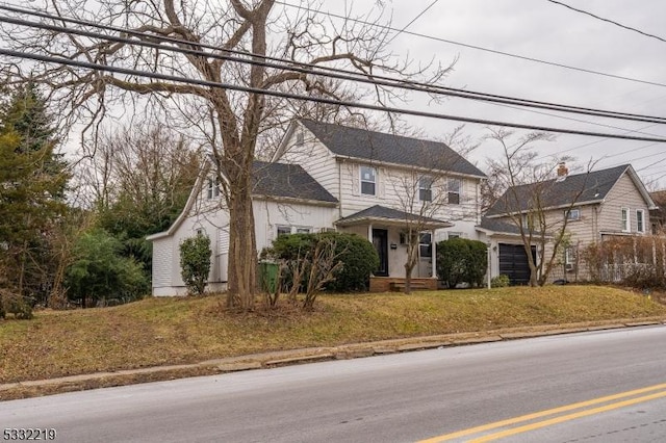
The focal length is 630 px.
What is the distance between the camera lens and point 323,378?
998cm

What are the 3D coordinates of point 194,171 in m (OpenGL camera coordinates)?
(-3.87, 1.41, -17.56)

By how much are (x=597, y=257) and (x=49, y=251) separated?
22261mm

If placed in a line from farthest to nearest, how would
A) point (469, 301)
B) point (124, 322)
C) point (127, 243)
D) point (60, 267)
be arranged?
point (127, 243) → point (60, 267) → point (469, 301) → point (124, 322)

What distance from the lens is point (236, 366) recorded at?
1164 cm

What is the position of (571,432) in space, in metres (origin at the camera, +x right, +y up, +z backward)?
(2.26, -2.00, -5.97)

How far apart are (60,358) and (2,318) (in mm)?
4694

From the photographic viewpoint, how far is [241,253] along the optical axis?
52.1 ft

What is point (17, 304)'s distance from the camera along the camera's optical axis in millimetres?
15102

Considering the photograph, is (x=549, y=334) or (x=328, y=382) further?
(x=549, y=334)

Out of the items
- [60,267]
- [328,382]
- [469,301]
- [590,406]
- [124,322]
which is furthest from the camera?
[60,267]

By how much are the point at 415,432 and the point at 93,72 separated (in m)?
12.2

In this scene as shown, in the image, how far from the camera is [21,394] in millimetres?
9570

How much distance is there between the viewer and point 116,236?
104 ft

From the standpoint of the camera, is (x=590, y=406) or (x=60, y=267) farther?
(x=60, y=267)

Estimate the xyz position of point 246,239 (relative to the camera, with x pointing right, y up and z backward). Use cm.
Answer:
(-223, -47, -1616)

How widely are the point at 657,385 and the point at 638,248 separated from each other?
743 inches

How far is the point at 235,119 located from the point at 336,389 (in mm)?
8579

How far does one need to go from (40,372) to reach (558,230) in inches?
1148

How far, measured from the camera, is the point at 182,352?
41.5ft

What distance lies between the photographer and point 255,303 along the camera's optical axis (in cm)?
1568

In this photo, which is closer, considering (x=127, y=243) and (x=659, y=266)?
(x=659, y=266)

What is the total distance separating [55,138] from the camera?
14914mm
